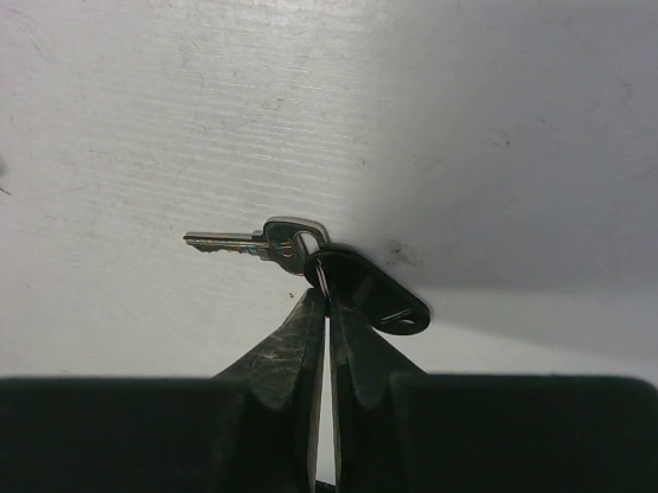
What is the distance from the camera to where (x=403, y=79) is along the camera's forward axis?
9.4cm

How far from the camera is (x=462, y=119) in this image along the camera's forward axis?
0.097 metres

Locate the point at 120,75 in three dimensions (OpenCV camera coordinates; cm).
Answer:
(-5.1, -4.2, 11.3)

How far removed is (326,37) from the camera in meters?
0.092

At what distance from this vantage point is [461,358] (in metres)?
0.175

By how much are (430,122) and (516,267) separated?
0.171 ft

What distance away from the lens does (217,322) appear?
0.208 metres

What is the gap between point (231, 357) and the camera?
236mm

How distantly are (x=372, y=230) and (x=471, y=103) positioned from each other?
0.158 ft

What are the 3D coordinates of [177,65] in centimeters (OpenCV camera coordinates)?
(-3.5, -4.2, 10.7)

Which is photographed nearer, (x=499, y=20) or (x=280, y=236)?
(x=499, y=20)

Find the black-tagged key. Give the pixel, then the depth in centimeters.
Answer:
(244, 241), 15.3 centimeters

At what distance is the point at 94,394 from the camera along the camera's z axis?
3.3 cm

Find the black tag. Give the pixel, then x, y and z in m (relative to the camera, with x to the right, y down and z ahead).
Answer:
(375, 298), at (0.015, 0.017, 0.151)

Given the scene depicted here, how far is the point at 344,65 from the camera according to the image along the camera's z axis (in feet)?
0.313

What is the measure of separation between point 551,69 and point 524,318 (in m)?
0.084

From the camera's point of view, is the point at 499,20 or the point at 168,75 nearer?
the point at 499,20

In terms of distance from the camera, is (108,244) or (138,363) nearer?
(108,244)

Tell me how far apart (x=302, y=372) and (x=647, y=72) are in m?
0.080
